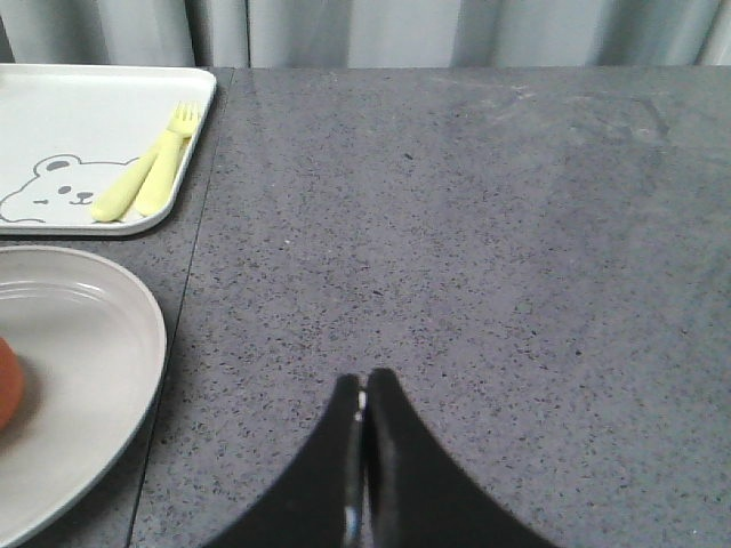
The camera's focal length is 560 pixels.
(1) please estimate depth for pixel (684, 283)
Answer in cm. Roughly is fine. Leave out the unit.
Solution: 39
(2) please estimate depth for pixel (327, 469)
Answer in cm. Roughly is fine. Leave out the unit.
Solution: 8
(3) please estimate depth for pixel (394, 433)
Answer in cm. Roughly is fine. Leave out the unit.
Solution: 9
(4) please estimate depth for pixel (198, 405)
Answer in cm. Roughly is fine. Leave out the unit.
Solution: 30
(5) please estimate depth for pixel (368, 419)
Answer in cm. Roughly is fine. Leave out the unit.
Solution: 9
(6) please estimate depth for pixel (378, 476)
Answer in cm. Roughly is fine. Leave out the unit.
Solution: 8
